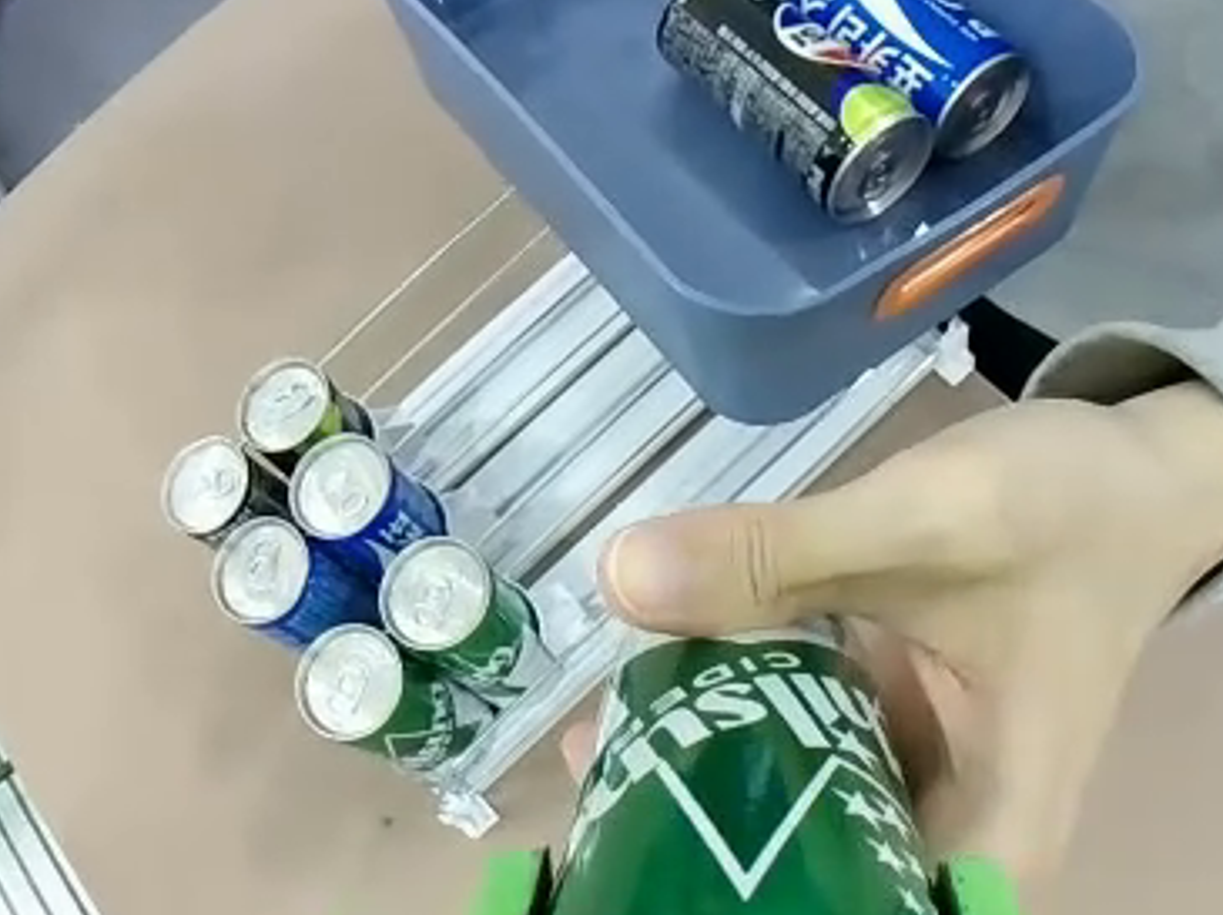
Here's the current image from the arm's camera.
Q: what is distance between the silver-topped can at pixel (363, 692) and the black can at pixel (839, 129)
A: approx 0.306 metres
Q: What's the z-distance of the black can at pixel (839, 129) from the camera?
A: That's 0.408 metres.
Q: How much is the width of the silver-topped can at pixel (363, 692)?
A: I'd estimate 0.044 metres.
